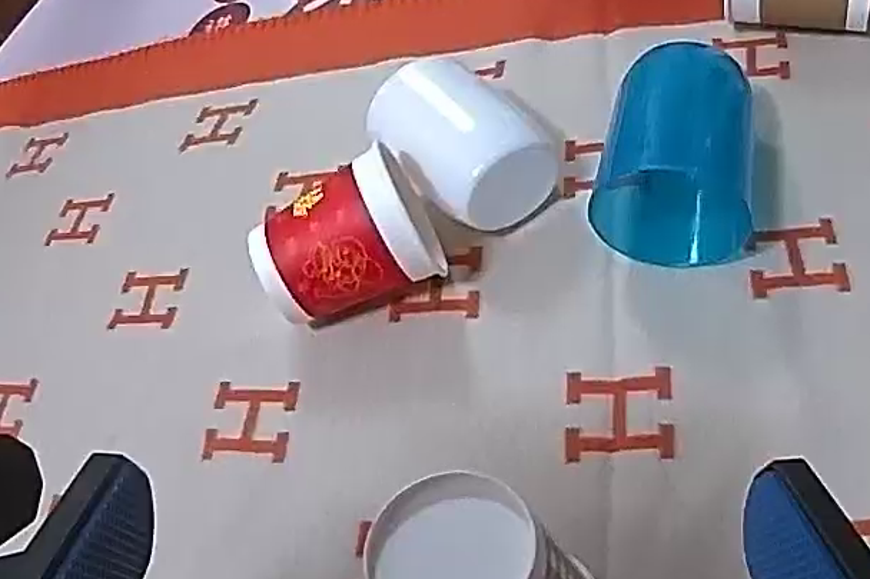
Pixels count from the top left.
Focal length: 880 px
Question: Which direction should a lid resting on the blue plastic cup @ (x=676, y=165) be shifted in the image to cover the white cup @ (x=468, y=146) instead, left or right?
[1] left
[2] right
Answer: [1]

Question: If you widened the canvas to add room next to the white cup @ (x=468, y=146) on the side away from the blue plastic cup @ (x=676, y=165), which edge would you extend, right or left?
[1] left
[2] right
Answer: [1]

